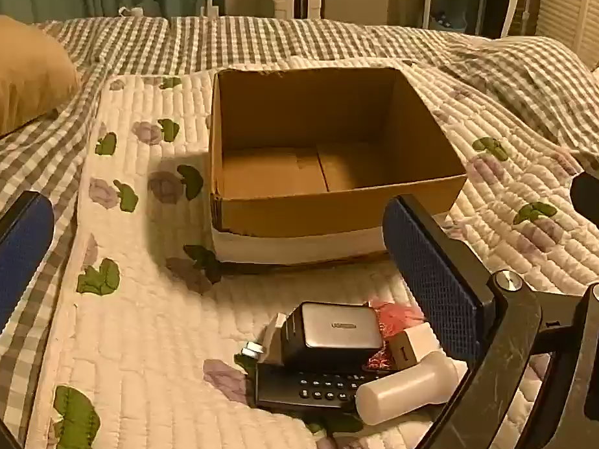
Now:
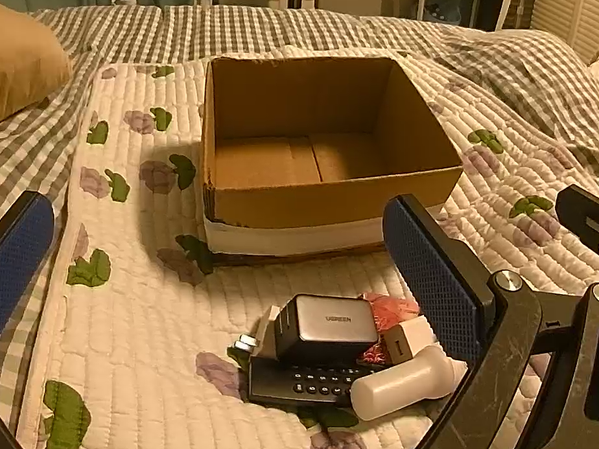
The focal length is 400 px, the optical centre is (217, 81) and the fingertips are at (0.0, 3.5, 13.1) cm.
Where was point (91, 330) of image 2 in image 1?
[101, 337]
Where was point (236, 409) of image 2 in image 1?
[243, 415]
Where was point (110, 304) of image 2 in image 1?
[119, 312]
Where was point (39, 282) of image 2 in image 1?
[50, 291]
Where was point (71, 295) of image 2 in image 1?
[81, 303]
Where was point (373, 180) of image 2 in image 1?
[378, 189]
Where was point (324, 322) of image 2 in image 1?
[329, 329]
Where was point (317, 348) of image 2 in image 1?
[322, 355]
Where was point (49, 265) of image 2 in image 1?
[59, 273]
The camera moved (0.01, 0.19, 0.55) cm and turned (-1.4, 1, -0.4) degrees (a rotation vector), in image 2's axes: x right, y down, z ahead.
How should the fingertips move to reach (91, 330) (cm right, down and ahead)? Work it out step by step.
Same point in image 1: (101, 337)
Lens distortion: too large to triangulate
Estimated depth ~ 19.7 cm
Right of the camera ~ -7.5 cm
Down from the camera ~ 15.0 cm
From the fingertips = (right, down, depth) - fingertips = (-7.5, 15.0, 19.7) - (0.0, 3.5, 13.1) = (-7.5, 11.5, 6.6) cm
Between the fingers? no
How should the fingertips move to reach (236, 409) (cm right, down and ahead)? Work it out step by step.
Same point in image 1: (243, 415)
Lens distortion: too large to triangulate
Estimated depth ~ 18.3 cm
Right of the camera ~ 1.2 cm
Down from the camera ~ 20.1 cm
From the fingertips = (right, down, depth) - fingertips = (1.2, 20.1, 18.3) - (0.0, 3.5, 13.1) = (1.2, 16.6, 5.2) cm
Between the fingers? no
